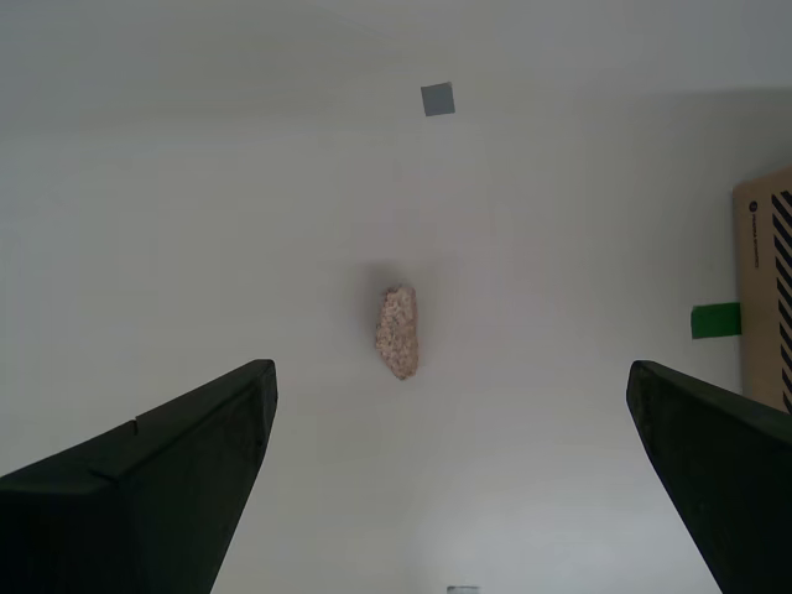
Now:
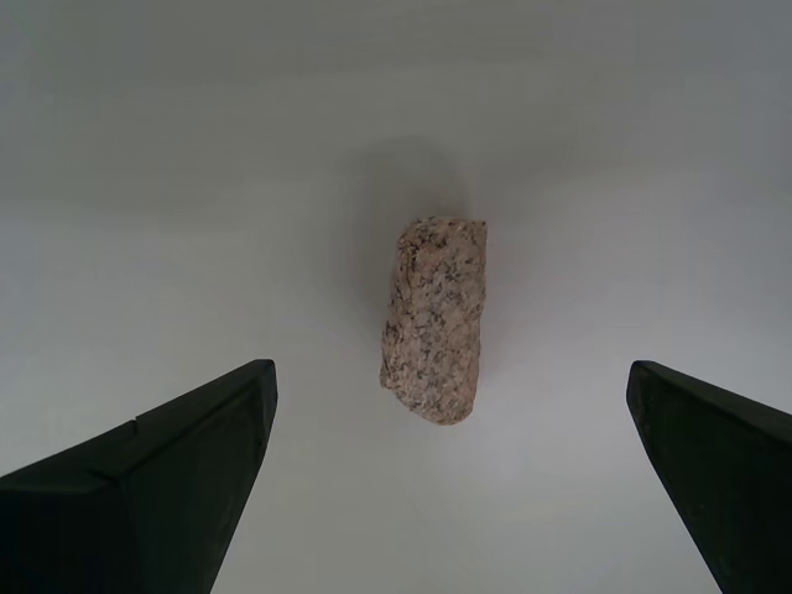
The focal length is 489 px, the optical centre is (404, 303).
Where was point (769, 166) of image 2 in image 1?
[531, 266]
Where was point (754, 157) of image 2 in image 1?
[524, 263]
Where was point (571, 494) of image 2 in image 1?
[469, 426]
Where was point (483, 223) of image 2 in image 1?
[412, 286]
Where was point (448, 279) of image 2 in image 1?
[399, 305]
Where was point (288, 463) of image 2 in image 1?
[328, 412]
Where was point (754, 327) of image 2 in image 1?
[541, 336]
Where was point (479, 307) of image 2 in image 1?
[414, 320]
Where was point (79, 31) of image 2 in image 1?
[258, 221]
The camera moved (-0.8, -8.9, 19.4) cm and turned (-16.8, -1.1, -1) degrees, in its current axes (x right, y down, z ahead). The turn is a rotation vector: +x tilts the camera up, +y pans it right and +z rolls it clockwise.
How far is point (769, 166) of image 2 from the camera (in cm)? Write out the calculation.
Same point in image 1: (531, 266)
Lens distortion: small
Corrected for the turn = (531, 266) rotated by (16.8, 1.1, 1) degrees = (552, 116)
Disparity in x = 552 - 769 = -217 px
Pixels from centre = 552 - 404 = 148 px
Depth = (focal length * move right - pixels from centre * move ahead) / disparity = (489 * (-0.8) - 148 * 19.4) / (-217) = (-391.2 - 2871.2) / (-217) = -3262.4 / (-217) = 15.0 cm
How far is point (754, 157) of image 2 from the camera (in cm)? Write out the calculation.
Same point in image 1: (524, 263)
Lens distortion: small
Corrected for the turn = (524, 263) rotated by (16.8, 1.1, 1) degrees = (545, 112)
Disparity in x = 545 - 754 = -209 px
Pixels from centre = 545 - 404 = 141 px
Depth = (focal length * move right - pixels from centre * move ahead) / disparity = (489 * (-0.8) - 141 * 19.4) / (-209) = (-391.2 - 2735.4) / (-209) = -3126.6 / (-209) = 15.0 cm
